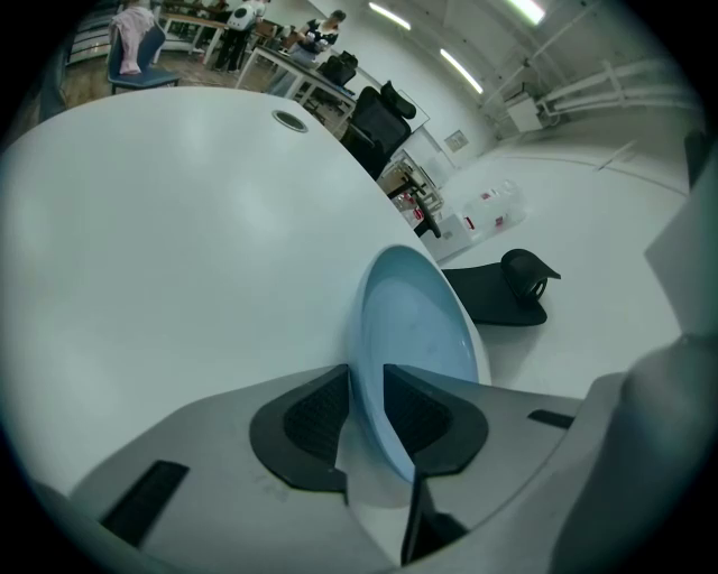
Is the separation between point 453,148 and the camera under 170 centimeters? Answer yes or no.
No.
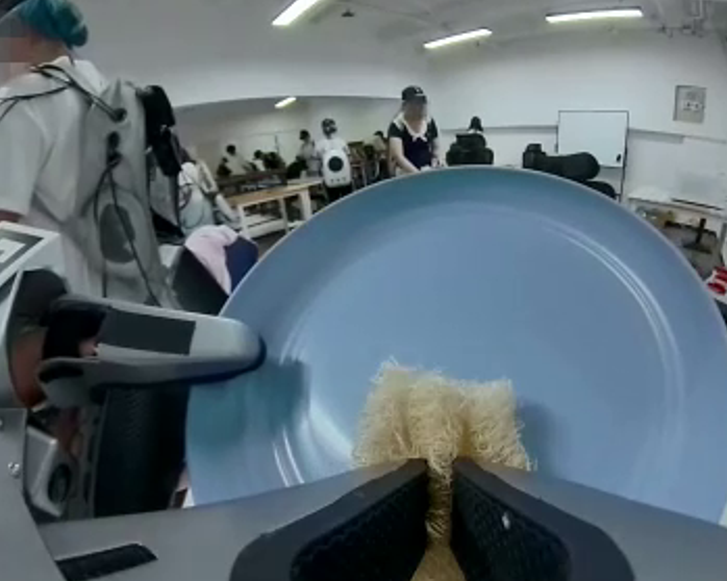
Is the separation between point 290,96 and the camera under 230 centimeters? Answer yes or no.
No.
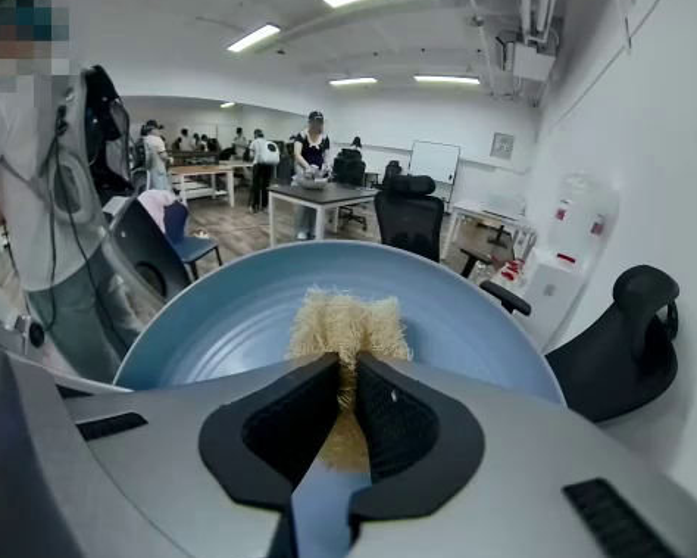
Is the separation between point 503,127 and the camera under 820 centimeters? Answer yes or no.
Yes.
